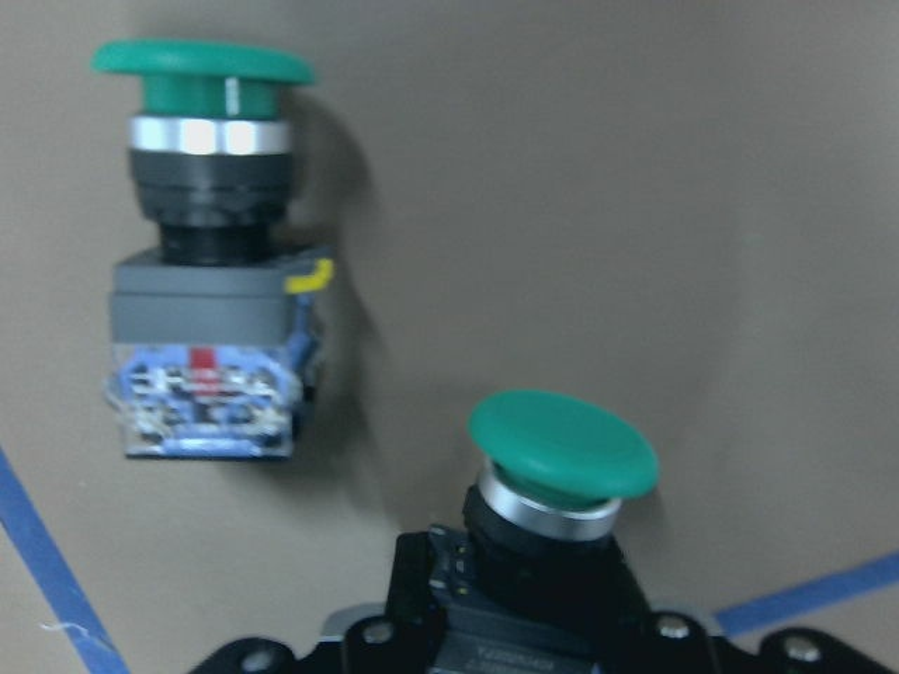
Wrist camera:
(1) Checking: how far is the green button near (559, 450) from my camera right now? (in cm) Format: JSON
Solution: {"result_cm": 12.2}
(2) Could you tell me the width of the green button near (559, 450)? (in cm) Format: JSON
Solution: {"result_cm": 3.7}
